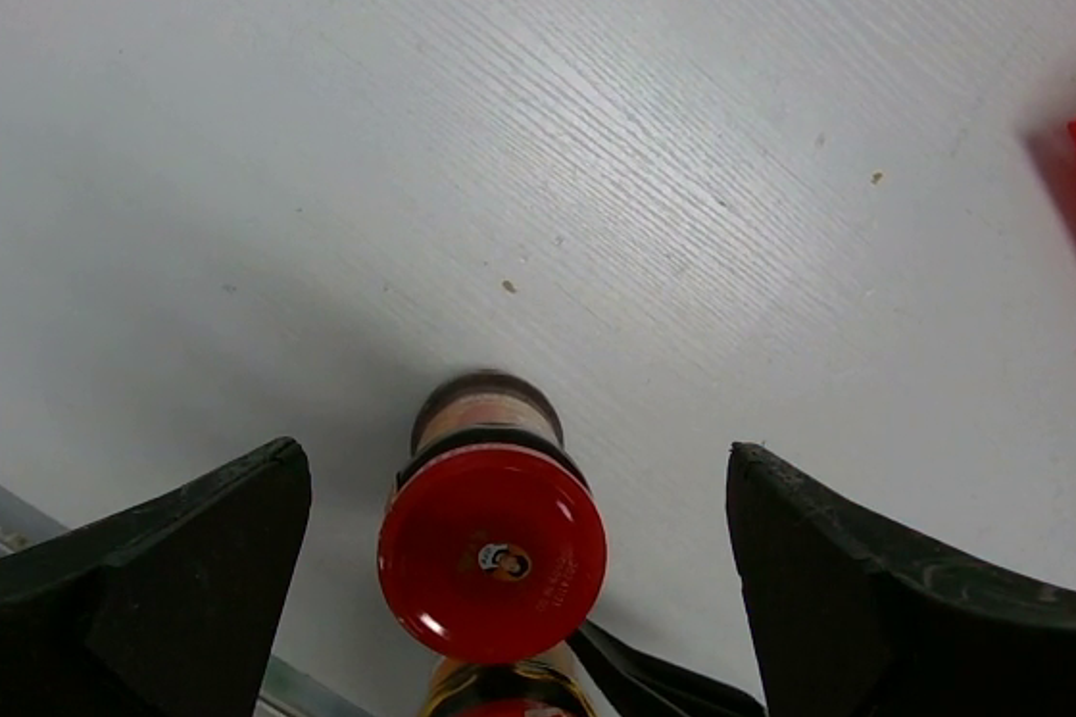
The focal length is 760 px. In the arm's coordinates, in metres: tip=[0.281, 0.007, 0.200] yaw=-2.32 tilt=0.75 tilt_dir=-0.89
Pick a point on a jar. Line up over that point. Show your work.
Jar: at (492, 539)
Where the gripper would land: (478, 349)
Error right in the picture ≈ -0.001 m
Error up in the picture ≈ -0.039 m
Picture right, in the arm's axes = (cos(yaw), sin(yaw)) = (cos(-2.32), sin(-2.32)) = (-0.681, -0.732)
Picture up, in the arm's axes = (-sin(yaw), cos(yaw)) = (0.732, -0.681)
Move = error right × picture right + error up × picture up = -0.001 × (-0.681, -0.732) + (-0.039) × (0.732, -0.681) = (-0.028, 0.027) m
Goal = tip + move = (0.281, 0.007) + (-0.028, 0.027) = (0.253, 0.034) m
Length of the move = √((-0.028)² + 0.027²) = 0.039 m
Lined up already (within 0.02 m)? 0.039 ≥ 0.02, so no
